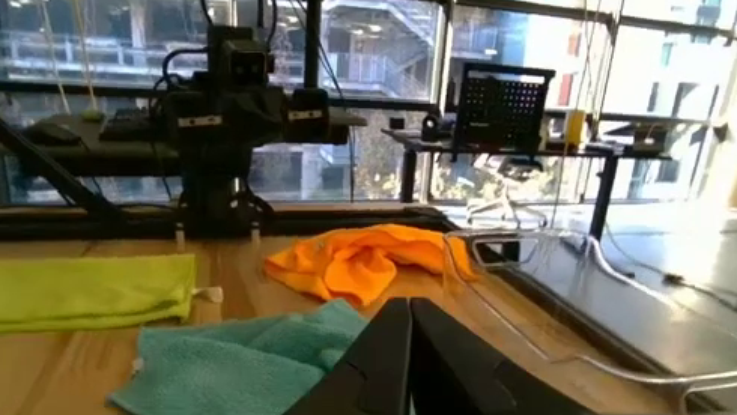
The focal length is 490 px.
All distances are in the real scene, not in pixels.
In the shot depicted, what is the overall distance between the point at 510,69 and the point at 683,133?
106.17 inches

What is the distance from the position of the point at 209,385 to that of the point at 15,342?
18.4 cm

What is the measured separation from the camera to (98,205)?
703 mm

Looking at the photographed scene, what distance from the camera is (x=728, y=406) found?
0.404m

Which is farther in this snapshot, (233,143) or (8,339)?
(233,143)

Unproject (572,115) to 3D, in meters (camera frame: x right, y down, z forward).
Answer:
(1.173, -0.530, 2.858)

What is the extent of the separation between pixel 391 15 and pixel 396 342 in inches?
135.33

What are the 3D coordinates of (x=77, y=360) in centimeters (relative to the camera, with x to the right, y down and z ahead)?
(-24.1, 12.6, 39.0)

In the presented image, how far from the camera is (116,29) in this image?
2712 millimetres

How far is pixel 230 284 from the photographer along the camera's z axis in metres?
0.561

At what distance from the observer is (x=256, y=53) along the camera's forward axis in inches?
22.75

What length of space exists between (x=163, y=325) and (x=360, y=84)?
10.000ft

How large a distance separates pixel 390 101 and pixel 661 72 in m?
2.208

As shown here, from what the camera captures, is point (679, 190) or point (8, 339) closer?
point (8, 339)

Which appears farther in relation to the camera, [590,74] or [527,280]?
[590,74]

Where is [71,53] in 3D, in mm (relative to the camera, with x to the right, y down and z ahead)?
(-1631, -844, 2676)

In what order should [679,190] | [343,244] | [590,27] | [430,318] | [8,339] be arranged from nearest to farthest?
[430,318] < [8,339] < [343,244] < [590,27] < [679,190]

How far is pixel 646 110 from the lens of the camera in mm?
3951

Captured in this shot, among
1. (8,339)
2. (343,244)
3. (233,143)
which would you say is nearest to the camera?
(8,339)

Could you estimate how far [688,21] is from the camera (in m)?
3.808

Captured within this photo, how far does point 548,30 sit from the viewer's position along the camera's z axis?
11.643 ft

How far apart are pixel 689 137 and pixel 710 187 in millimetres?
533

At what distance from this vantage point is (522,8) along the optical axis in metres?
3.459
